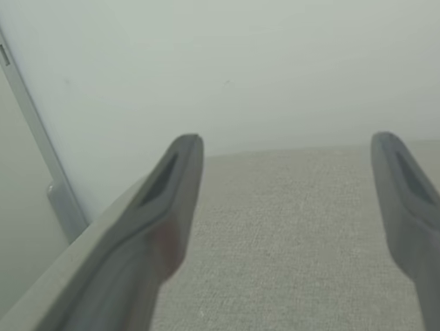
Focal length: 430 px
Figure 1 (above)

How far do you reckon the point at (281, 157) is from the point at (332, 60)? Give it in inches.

Around 7.7 in.

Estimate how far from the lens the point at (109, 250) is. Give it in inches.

Close to 3.2 in.

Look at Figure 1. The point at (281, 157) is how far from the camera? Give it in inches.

Approximately 20.5 in.

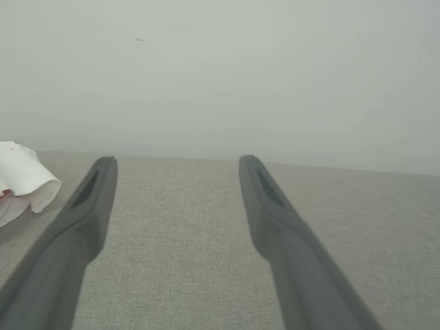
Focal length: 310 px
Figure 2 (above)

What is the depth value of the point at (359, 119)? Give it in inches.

Roughly 26.1 in.

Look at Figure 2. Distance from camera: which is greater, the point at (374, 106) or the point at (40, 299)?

The point at (374, 106) is further away.

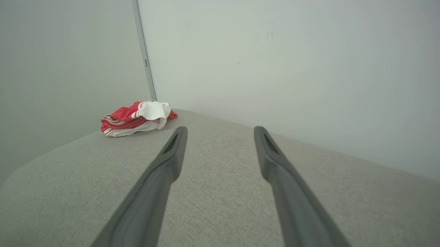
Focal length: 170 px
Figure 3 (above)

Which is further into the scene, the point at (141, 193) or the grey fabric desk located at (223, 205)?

The grey fabric desk located at (223, 205), I'd say.

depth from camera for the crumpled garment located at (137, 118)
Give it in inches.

17.5 in.

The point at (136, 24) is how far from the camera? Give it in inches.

It's 33.2 in away.

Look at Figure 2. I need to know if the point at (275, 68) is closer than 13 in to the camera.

No.

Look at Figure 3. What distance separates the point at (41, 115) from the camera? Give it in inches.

About 25.3 in from the camera.

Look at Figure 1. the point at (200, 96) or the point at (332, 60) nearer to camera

That would be the point at (332, 60).

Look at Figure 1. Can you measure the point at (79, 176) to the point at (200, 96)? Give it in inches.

Somewhere around 13.9 in.

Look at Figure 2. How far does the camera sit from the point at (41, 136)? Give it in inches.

24.7 in or so.

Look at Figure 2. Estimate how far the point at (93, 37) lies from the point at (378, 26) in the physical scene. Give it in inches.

My estimate is 20.8 in.

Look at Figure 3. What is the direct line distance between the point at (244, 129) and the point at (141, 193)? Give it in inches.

Best guess: 16.9 in.

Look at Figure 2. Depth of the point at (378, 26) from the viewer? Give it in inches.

I'd say 22.8 in.

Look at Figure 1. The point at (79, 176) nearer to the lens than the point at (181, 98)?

No.

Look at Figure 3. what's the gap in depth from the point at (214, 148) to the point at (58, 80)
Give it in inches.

The gap is 11.4 in.

